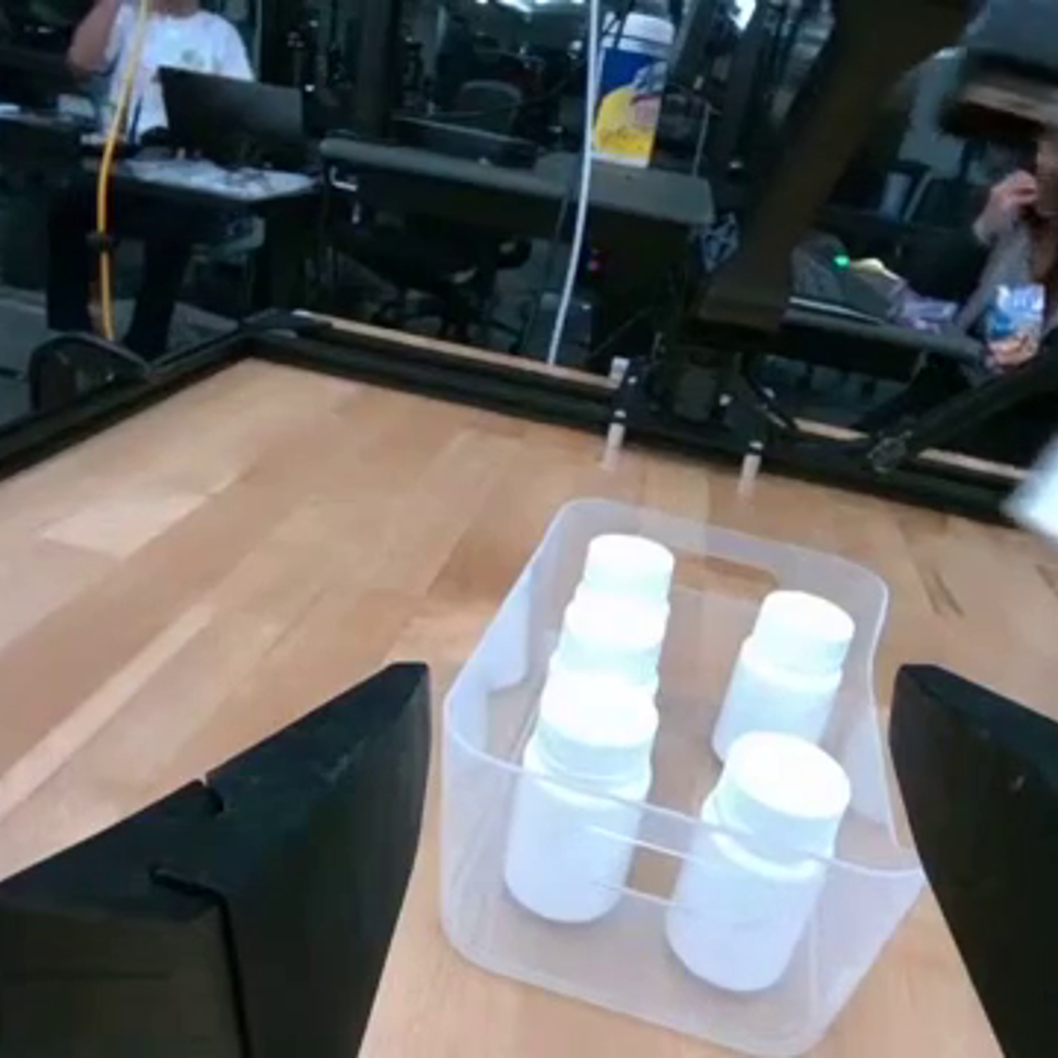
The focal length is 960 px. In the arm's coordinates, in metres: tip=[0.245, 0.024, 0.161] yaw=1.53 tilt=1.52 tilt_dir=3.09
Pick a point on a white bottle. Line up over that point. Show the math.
White bottle: at (750, 886)
Going straight down, the gripper lands: below the image
Error right in the image ≈ 0.064 m
Error up in the image ≈ 0.099 m
Image right, in the arm's axes = (cos(yaw), sin(yaw)) = (cos(1.53), sin(1.53)) = (0.041, 0.999)
Image up, in the arm's axes = (-sin(yaw), cos(yaw)) = (-0.999, 0.041)
Move = error right × image right + error up × image up = 0.064 × (0.041, 0.999) + 0.099 × (-0.999, 0.041) = (-0.096, 0.068) m
New position = tip + move = (0.245, 0.024) + (-0.096, 0.068) = (0.149, 0.092) m
Distance to move = √((-0.096)² + 0.068²) = 0.118 m
Already lined up (within 0.02 m)? 0.118 ≥ 0.02, so no
